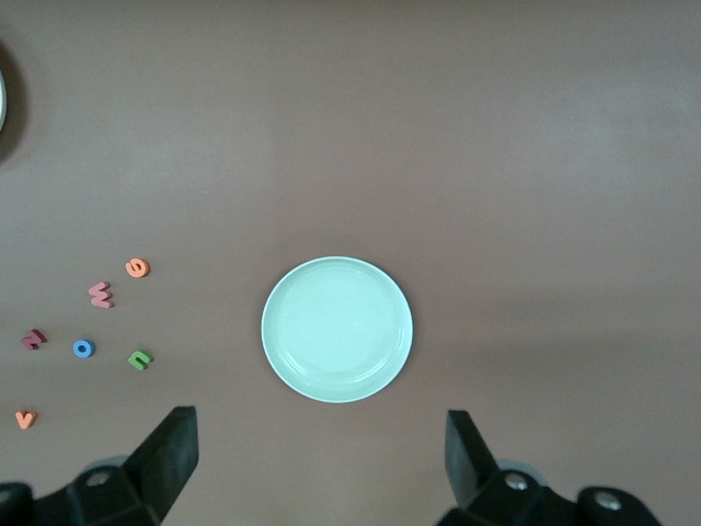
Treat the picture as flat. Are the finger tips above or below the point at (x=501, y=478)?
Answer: Above.
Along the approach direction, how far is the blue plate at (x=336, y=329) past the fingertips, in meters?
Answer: 0.408 m.
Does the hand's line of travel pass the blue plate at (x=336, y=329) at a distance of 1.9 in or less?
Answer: No.
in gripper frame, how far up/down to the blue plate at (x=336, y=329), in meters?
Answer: Down by 0.076 m.
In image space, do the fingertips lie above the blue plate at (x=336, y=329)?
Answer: No.
